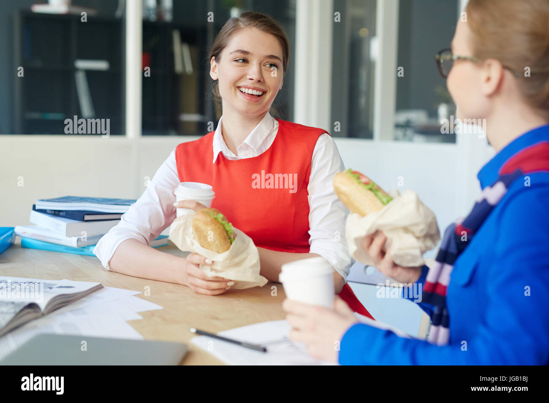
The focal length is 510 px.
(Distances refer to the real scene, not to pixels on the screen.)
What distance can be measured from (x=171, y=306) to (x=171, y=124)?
14.7 feet

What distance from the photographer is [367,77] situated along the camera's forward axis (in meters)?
3.50

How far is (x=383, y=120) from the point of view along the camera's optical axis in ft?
10.9

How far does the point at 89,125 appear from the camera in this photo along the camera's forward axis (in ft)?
14.9

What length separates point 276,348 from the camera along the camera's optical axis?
3.02 ft

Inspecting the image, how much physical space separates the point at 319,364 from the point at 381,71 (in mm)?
2712

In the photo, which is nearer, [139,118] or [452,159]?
[452,159]

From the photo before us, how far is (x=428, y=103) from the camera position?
299 centimetres

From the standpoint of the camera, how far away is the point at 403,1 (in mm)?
3170

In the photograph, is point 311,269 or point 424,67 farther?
point 424,67

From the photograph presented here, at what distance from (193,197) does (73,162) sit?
2113 millimetres

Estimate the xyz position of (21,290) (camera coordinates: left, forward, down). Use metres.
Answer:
(0.59, 1.19, 0.21)

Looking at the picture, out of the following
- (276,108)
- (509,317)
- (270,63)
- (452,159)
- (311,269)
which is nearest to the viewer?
(509,317)

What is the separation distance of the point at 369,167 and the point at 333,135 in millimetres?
513

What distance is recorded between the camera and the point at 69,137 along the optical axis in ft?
10.3

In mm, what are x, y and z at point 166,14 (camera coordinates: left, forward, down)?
(1085, 5141, -1880)

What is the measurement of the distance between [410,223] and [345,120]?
291 cm

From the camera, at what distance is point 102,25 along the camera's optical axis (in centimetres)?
519

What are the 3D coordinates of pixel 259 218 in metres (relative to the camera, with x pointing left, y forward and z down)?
(0.05, 1.64, 0.06)

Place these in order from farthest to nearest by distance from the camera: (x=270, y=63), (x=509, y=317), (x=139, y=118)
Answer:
(x=139, y=118) → (x=270, y=63) → (x=509, y=317)

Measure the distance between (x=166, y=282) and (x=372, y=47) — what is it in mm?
2551

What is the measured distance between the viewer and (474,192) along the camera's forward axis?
2439mm

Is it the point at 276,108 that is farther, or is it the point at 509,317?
the point at 276,108
